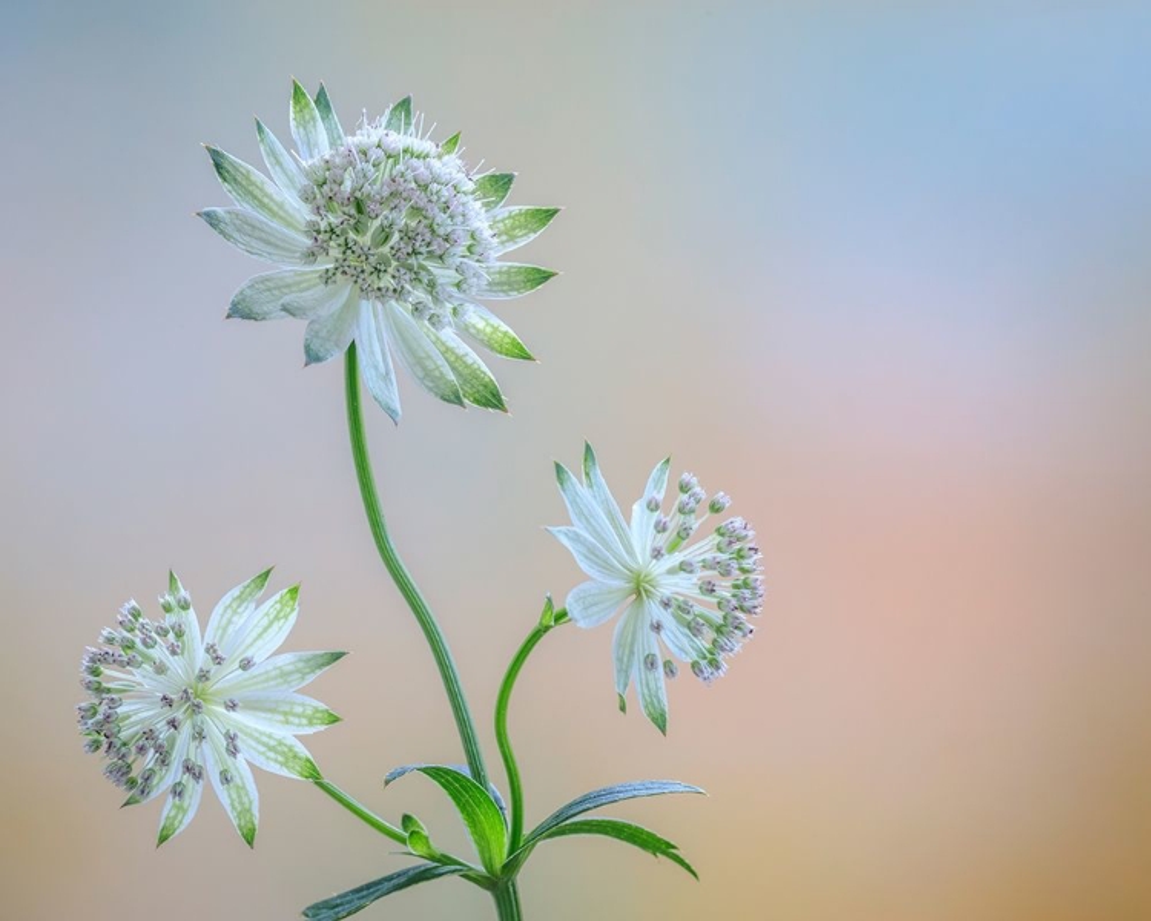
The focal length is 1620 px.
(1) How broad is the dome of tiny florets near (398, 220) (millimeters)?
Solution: about 17 mm
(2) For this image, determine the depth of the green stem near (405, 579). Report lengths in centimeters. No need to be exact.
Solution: about 14 cm
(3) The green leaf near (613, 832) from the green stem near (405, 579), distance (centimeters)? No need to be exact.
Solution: about 3 cm
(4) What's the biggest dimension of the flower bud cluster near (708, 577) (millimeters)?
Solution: about 18 mm
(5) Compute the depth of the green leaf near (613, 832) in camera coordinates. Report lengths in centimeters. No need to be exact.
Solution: about 14 cm
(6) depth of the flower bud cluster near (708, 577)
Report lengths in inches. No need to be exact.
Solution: about 6 in
